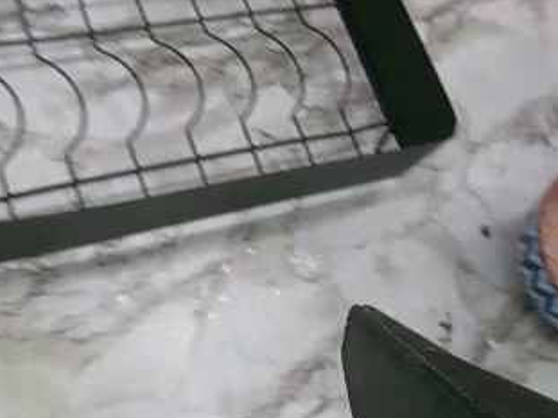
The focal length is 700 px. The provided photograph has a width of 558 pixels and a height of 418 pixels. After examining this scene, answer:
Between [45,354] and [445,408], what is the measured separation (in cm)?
28.2

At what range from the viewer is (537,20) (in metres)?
0.603

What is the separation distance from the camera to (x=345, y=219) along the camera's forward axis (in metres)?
0.446

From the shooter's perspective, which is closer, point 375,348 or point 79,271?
point 375,348

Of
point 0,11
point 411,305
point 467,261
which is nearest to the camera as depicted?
point 0,11

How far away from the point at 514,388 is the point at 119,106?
34.6 centimetres

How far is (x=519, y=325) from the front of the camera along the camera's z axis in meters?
0.470

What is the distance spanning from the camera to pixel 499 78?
1.825 ft

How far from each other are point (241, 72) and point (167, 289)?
15.8 cm

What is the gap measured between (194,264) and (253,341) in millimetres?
54

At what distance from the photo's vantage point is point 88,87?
407mm

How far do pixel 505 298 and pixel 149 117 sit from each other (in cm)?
25.4

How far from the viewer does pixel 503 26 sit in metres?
0.582

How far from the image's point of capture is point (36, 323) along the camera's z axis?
341 millimetres

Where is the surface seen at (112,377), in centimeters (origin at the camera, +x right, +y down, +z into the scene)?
(-8.5, 8.6, 34.7)

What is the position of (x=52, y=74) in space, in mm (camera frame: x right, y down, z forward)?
(-132, -79, 399)

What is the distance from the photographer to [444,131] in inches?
16.75

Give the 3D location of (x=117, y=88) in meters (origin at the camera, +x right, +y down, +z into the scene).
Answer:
(-0.097, -0.072, 0.414)

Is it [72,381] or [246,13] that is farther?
[246,13]

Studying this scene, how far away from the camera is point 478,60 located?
55.5 cm

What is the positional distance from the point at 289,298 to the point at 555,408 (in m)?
0.317

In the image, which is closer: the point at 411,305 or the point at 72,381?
the point at 72,381

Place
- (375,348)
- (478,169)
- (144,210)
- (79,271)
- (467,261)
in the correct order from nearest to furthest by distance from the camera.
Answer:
1. (375,348)
2. (144,210)
3. (79,271)
4. (467,261)
5. (478,169)
